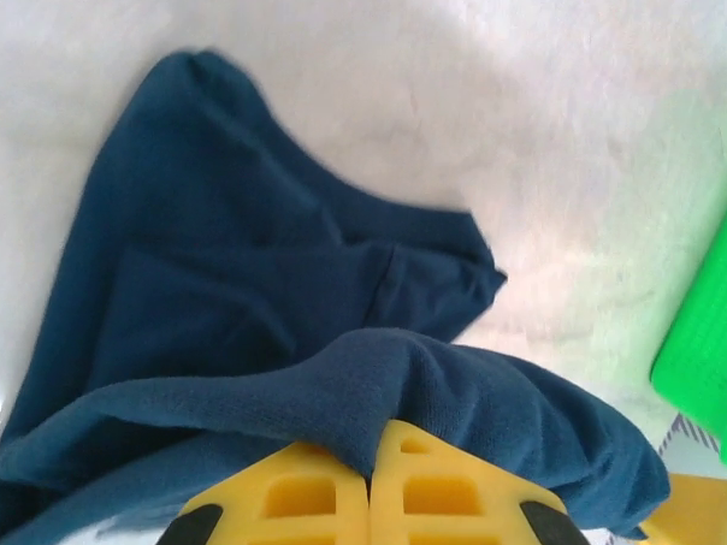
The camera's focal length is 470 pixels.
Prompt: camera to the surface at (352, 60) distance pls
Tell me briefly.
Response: Somewhere near 212 mm.

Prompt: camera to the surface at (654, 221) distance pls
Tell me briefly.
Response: Somewhere near 411 mm.

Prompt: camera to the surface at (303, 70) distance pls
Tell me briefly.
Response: Somewhere near 202 mm.

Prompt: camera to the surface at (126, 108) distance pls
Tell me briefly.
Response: Somewhere near 169 mm.

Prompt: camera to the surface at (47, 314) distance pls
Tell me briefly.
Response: Somewhere near 176 mm.

